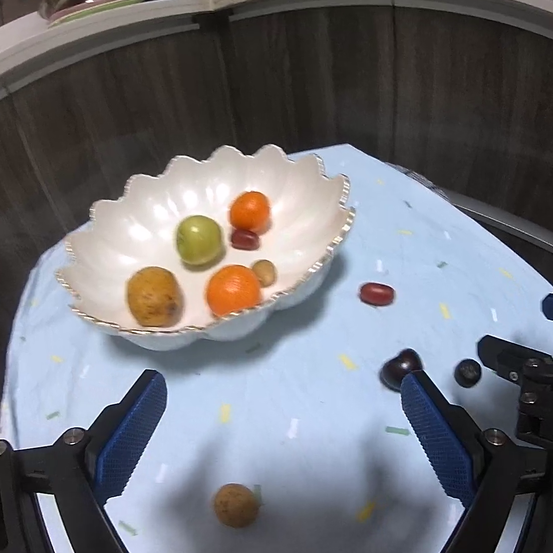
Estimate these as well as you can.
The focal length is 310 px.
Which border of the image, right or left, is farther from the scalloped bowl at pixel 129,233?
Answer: right
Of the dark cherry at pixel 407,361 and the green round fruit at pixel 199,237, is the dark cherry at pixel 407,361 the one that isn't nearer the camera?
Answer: no
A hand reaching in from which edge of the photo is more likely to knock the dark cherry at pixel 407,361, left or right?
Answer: right
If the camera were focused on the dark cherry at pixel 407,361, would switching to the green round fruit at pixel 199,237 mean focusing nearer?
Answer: no
